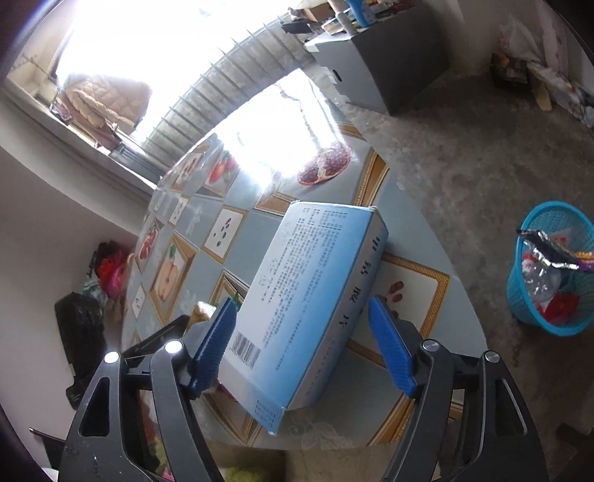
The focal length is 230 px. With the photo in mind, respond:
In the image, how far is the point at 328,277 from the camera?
13.2 centimetres

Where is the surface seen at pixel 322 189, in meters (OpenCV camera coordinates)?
(0.019, -0.054, 0.215)

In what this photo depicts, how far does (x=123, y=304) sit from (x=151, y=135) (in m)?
1.861

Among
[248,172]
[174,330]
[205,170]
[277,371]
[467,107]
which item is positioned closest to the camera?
[277,371]

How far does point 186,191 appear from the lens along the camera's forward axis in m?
0.439

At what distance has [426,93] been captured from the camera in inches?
30.40

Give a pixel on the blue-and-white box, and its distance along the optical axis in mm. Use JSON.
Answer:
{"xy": [307, 296], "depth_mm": 134}

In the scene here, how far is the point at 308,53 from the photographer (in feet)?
5.221

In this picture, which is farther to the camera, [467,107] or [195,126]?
[195,126]

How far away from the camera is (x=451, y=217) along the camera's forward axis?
55.7 cm

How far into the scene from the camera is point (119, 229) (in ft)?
3.392

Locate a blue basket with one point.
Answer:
(549,267)

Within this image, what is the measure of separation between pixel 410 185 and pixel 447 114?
0.409 meters

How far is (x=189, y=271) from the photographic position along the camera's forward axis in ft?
0.969

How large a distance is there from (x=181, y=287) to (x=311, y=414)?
250 millimetres

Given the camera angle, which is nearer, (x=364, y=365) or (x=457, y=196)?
(x=364, y=365)

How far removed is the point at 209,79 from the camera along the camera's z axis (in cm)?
159.6

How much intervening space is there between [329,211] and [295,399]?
12.2cm

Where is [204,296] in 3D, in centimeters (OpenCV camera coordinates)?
(-11.7, 6.1, 25.1)
